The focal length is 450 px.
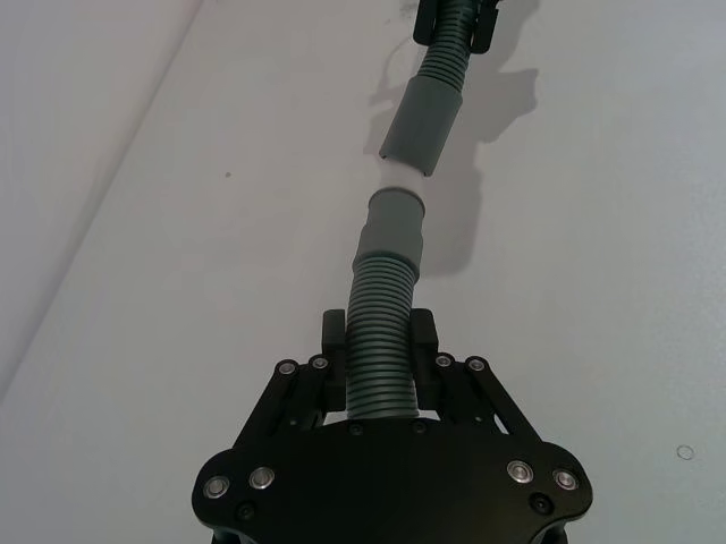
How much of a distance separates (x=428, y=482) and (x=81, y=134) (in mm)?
486

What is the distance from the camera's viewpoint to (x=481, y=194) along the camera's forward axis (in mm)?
258

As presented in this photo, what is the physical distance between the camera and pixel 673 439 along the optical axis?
170mm

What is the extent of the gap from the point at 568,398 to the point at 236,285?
8.82 inches

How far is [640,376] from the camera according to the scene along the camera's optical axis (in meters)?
0.183

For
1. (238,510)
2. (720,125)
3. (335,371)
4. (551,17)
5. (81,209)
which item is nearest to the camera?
(238,510)

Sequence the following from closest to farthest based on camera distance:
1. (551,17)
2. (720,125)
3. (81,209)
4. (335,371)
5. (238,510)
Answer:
(238,510) < (335,371) < (720,125) < (551,17) < (81,209)

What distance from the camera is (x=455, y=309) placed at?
234mm

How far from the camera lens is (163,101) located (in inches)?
19.25

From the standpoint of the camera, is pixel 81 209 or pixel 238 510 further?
pixel 81 209

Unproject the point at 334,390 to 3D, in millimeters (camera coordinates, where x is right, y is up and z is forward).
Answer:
(-9, -37, 142)

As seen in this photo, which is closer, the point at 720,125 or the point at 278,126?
the point at 720,125

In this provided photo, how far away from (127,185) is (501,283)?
386 mm

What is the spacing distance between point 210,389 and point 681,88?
321 millimetres

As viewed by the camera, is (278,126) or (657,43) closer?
(657,43)

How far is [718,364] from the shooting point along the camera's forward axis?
0.570 ft

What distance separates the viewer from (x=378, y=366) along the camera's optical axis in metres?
0.150

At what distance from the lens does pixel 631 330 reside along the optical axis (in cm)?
19.3

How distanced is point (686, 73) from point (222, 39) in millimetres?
441

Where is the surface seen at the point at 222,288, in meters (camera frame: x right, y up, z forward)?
(-0.101, -0.011, 0.323)

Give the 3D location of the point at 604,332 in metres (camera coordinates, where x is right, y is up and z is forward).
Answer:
(0.108, -0.026, 0.197)

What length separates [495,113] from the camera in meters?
0.280

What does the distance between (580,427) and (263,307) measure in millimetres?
198
